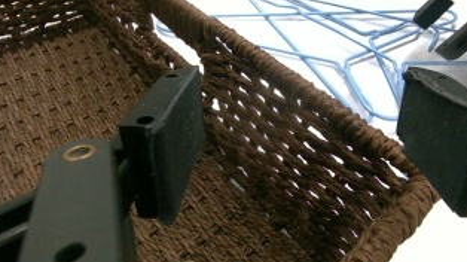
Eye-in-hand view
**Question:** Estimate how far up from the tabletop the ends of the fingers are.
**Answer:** The fingertips are 141 mm off the tabletop.

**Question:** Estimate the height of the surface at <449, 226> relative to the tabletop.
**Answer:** Measured up from the tabletop, the surface at <449, 226> is at 0 mm.

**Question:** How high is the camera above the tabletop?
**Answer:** The lens's height over the tabletop is 216 mm.

